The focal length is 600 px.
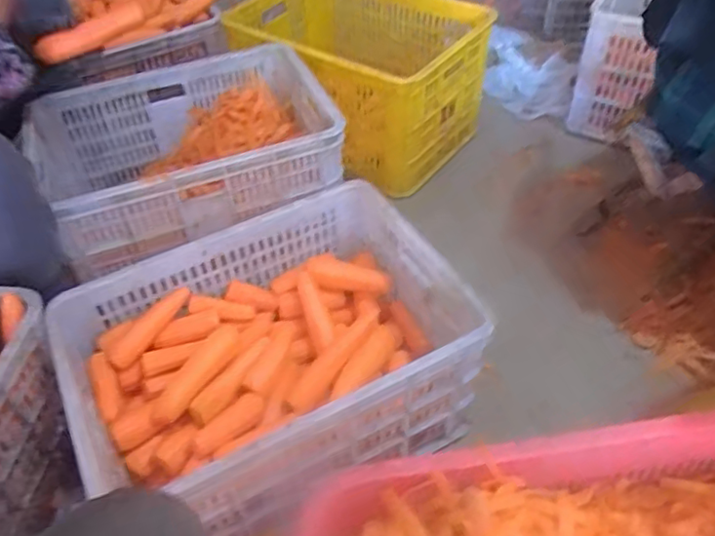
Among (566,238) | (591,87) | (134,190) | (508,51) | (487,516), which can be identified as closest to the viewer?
(487,516)

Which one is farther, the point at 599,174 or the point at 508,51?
the point at 508,51

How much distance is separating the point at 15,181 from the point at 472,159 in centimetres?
103.7

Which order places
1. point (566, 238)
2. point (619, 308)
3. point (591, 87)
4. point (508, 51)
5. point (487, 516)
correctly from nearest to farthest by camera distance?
1. point (487, 516)
2. point (619, 308)
3. point (566, 238)
4. point (591, 87)
5. point (508, 51)

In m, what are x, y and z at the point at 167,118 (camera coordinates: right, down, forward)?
(-0.437, -0.344, 1.341)

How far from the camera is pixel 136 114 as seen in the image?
4.356 feet

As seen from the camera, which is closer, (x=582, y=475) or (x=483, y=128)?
(x=582, y=475)

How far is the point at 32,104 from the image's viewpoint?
1275 mm

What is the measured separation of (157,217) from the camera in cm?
104.0

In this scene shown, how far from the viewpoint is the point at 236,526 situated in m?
0.782

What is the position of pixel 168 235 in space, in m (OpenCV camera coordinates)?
(-0.345, -0.060, 1.068)

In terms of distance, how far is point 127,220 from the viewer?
1.028 metres

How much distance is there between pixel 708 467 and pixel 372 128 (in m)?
0.944

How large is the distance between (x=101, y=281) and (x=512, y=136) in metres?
1.115

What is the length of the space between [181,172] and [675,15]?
0.795 metres

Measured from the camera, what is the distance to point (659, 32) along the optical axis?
94.4cm

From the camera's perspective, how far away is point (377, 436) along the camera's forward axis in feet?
2.710

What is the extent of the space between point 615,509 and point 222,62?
3.632ft

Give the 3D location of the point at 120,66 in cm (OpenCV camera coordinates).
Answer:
(-61.4, -52.2, 150.4)

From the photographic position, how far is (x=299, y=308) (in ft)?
3.237

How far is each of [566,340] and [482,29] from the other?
69.6 centimetres

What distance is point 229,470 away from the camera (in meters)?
0.657

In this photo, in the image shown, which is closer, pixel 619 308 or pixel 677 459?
pixel 677 459
